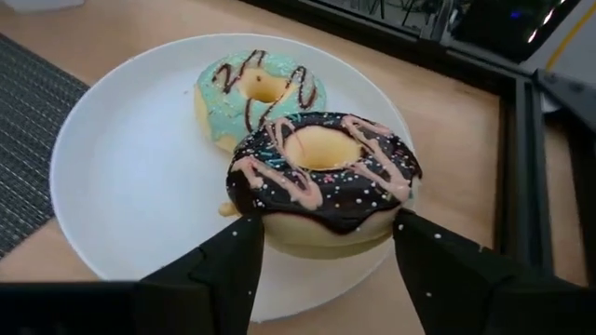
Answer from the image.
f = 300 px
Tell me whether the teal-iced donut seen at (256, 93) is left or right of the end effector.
Left
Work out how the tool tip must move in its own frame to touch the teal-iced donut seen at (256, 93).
3.8 cm left / 3.3 cm up / 10.3 cm forward
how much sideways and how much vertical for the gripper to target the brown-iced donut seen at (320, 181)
0.3 cm left / 1.6 cm up
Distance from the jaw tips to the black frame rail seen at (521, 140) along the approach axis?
12.8 cm
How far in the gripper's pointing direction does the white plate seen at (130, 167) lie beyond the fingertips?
6.1 cm
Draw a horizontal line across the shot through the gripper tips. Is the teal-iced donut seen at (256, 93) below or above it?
Above
